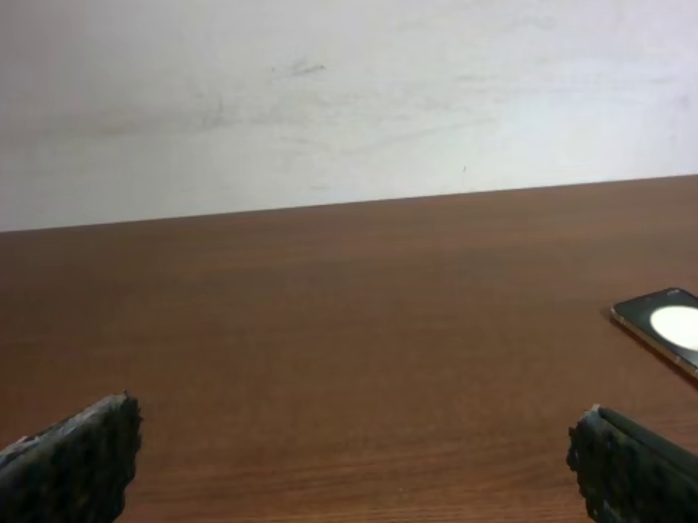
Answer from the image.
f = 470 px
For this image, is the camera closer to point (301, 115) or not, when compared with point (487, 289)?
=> No
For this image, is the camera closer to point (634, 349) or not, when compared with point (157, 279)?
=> Yes
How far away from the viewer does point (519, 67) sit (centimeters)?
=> 53.5 centimeters
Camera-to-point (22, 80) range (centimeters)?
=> 55.0 centimeters
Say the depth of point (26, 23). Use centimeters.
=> 52.1 centimeters
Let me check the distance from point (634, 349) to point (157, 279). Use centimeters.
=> 43.8 centimeters
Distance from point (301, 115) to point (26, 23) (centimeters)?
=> 30.8 centimeters
